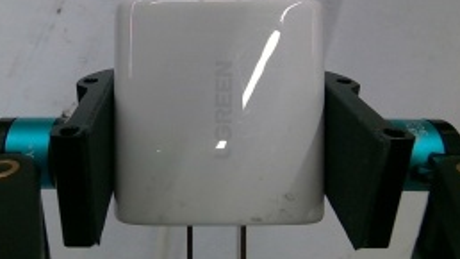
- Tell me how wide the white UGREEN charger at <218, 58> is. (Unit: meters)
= 0.051
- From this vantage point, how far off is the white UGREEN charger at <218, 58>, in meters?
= 0.096
